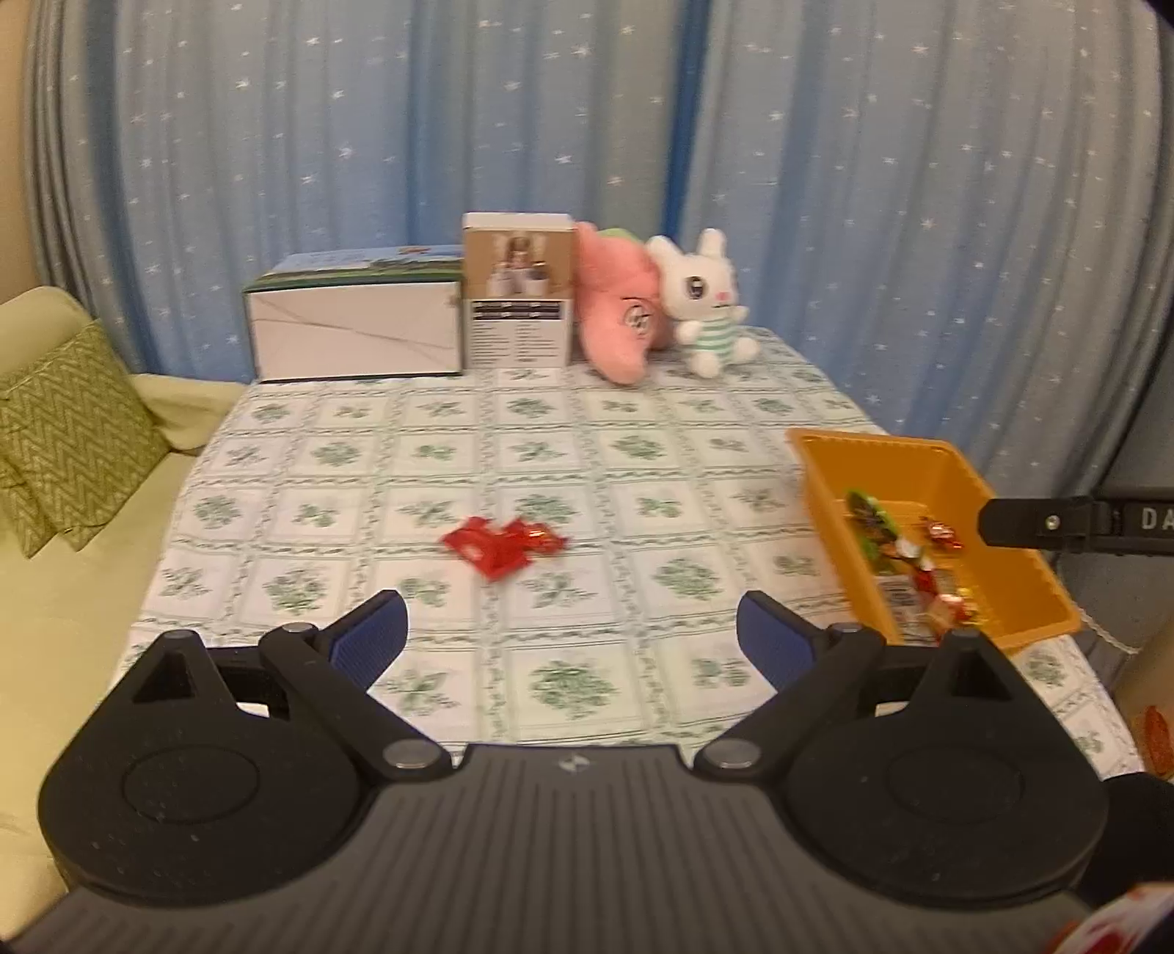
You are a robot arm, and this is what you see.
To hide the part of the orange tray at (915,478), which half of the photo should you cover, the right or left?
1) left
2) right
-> 2
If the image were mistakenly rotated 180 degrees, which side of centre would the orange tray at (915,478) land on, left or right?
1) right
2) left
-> 2
